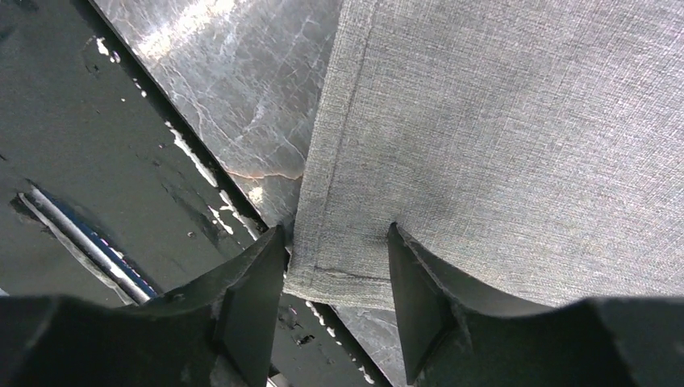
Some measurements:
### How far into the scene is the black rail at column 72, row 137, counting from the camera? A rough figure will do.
13 centimeters.

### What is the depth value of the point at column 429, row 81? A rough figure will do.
12 centimeters.

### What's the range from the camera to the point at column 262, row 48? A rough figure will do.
12 centimeters.

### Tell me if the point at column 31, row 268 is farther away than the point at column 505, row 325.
Yes.

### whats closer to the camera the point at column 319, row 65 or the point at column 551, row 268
The point at column 319, row 65.

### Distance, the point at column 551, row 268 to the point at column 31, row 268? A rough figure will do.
23 centimeters.

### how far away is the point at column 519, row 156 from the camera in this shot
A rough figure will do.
14 centimeters.

